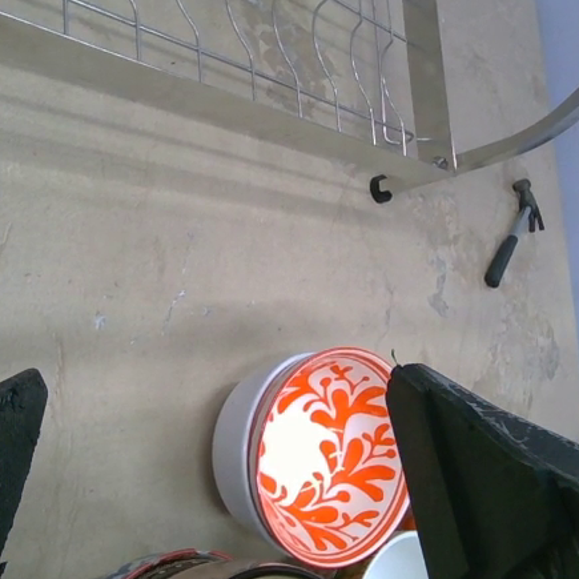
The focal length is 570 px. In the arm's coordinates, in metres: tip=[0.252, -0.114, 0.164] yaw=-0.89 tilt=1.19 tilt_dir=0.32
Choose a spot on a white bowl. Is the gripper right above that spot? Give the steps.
White bowl: at (233, 450)
Spot straight below the gripper: (7, 388)
Offset right in the image ≈ 0.100 m
Offset up in the image ≈ -0.029 m
Image right, in the arm's axes = (cos(yaw), sin(yaw)) = (cos(-0.89), sin(-0.89)) = (0.629, -0.777)
Image up, in the arm's axes = (-sin(yaw), cos(yaw)) = (0.777, 0.629)
Move = offset right * image right + offset up * image up = 0.100 * (0.629, -0.777) + (-0.029) * (0.777, 0.629) = (0.040, -0.096) m
Goal = tip + move = (0.252, -0.114) + (0.040, -0.096) = (0.292, -0.210) m
Distance to move = sqrt(0.040^2 + (-0.096)^2) = 0.104 m
Lined up (within 0.02 m)? 0.104 >= 0.02, so no
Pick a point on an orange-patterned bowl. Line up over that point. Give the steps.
Orange-patterned bowl: at (332, 494)
Spot straight below the gripper: (7, 388)
Offset right in the image ≈ 0.181 m
Offset up in the image ≈ -0.058 m
Image right, in the arm's axes = (cos(yaw), sin(yaw)) = (cos(-0.89), sin(-0.89)) = (0.629, -0.777)
Image up, in the arm's axes = (-sin(yaw), cos(yaw)) = (0.777, 0.629)
Move = offset right * image right + offset up * image up = 0.181 * (0.629, -0.777) + (-0.058) * (0.777, 0.629) = (0.069, -0.177) m
Goal = tip + move = (0.252, -0.114) + (0.069, -0.177) = (0.321, -0.291) m
Distance to move = sqrt(0.069^2 + (-0.177)^2) = 0.190 m
Already lined up (within 0.02 m)? 0.190 >= 0.02, so no
